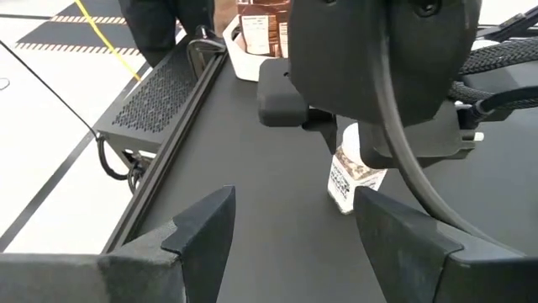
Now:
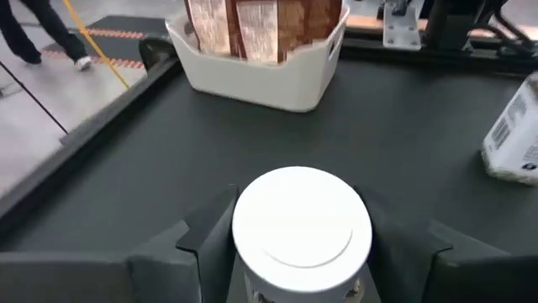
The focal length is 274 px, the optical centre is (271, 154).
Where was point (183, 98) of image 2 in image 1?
[234, 86]
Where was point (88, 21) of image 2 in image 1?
[58, 6]
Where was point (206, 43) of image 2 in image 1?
[252, 47]
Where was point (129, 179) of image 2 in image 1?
[222, 142]
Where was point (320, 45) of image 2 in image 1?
hidden
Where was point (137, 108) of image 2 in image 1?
[204, 96]
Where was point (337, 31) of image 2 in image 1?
hidden
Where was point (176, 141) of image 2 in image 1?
[242, 116]
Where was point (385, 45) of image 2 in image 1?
hidden
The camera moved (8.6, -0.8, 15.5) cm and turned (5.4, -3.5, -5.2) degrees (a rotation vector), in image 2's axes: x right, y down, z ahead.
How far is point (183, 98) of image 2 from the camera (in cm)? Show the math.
Match in image 1: (234, 86)
Lens distortion: small
With the camera's turn undone = (234, 86) rotated by (-5.4, 3.5, 5.2) degrees = (256, 111)
Shift in x = 256 − 183 = 73 px
Pixels from centre = 256 − 271 = -15 px
Depth = (focal length × move right − pixels from centre × move ahead) ÷ shift = (274 × 8.6 − (-15) × 15.5) ÷ 73 = (2356.4 − (-232.5)) ÷ 73 = 2588.9 ÷ 73 = 35.5 cm
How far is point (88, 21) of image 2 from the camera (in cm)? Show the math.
Match in image 1: (58, 6)
Lens distortion: small
With the camera's turn undone = (58, 6) rotated by (-5.4, 3.5, 5.2) degrees = (104, 27)
Shift in x = 104 − 88 = 16 px
Pixels from centre = 104 − 271 = -167 px
Depth = (focal length × move right − pixels from centre × move ahead) ÷ shift = (274 × 8.6 − (-167) × 15.5) ÷ 16 = (2356.4 − (-2588.5)) ÷ 16 = 4944.9 ÷ 16 = 309.1 cm
